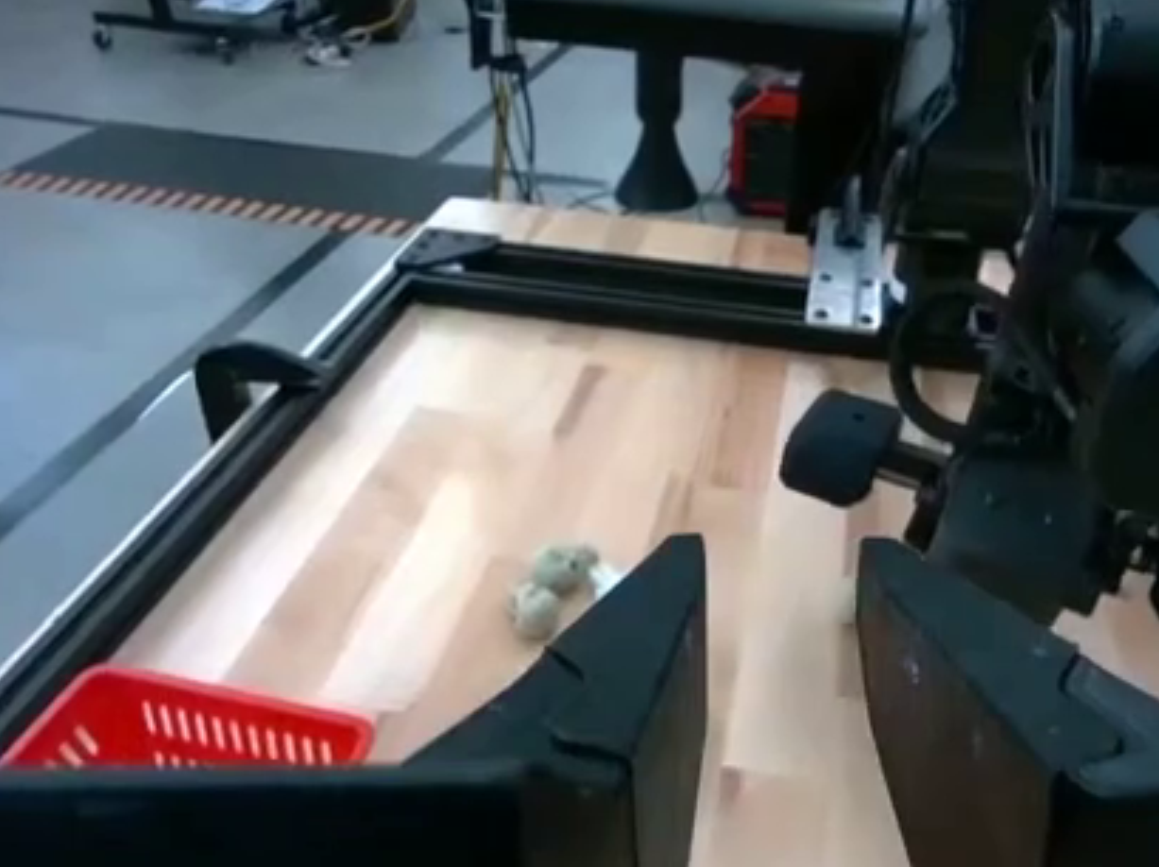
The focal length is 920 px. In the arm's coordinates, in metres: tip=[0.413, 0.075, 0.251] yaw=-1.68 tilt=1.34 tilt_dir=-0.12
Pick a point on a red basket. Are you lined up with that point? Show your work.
Red basket: at (131, 718)
Spot straight below the gripper: below the picture
Gap right in the picture ≈ -0.209 m
Gap up in the picture ≈ 0.134 m
Picture right, in the arm's axes = (cos(yaw), sin(yaw)) = (cos(-1.68), sin(-1.68)) = (-0.109, -0.994)
Picture up, in the arm's axes = (-sin(yaw), cos(yaw)) = (0.994, -0.109)
Move = gap right * picture right + gap up * picture up = -0.209 * (-0.109, -0.994) + 0.134 * (0.994, -0.109) = (0.156, 0.193) m
Target = tip + move = (0.413, 0.075) + (0.156, 0.193) = (0.569, 0.268) m
Distance to move = sqrt(0.156^2 + 0.193^2) = 0.248 m
Lined up (within 0.02 m)? 0.248 >= 0.02, so no
